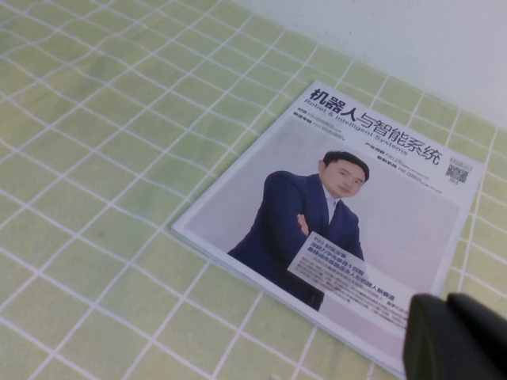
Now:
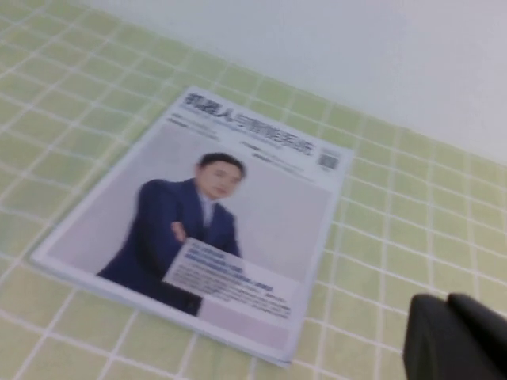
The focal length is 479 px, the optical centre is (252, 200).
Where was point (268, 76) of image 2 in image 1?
[395, 78]
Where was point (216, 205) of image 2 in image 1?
[339, 203]
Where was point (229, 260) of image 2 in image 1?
[351, 260]
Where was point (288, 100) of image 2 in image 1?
[415, 104]
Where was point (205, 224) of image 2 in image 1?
[328, 221]
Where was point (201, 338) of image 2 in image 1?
[321, 332]
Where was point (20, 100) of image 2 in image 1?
[162, 82]
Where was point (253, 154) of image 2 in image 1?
[377, 157]
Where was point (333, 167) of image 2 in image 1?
[462, 180]
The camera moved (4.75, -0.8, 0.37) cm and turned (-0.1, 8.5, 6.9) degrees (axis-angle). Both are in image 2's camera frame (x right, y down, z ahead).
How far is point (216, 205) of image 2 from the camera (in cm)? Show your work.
Match in image 1: (339, 203)
Lens distortion: small
With the camera's turn undone = (339, 203) rotated by (0.1, -8.5, -6.9) degrees = (267, 196)
Shift in x = 267 - 216 = 51 px
Pixels from centre = 267 - 252 = 15 px
Depth = (focal length × move right - pixels from centre × move ahead) / shift = (479 × 4.75 - 15 × 0.37) / 51 = (2275.25 - 5.55) / 51 = 2269.7 / 51 = 44.5 cm
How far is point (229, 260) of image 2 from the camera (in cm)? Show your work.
Match in image 1: (351, 260)
Lens distortion: small
With the camera's turn undone = (351, 260) rotated by (0.1, -8.5, -6.9) degrees = (285, 250)
Shift in x = 285 - 229 = 56 px
Pixels from centre = 285 - 252 = 33 px
Depth = (focal length × move right - pixels from centre × move ahead) / shift = (479 × 4.75 - 33 × 0.37) / 56 = (2275.25 - 12.21) / 56 = 2263.04 / 56 = 40.4 cm
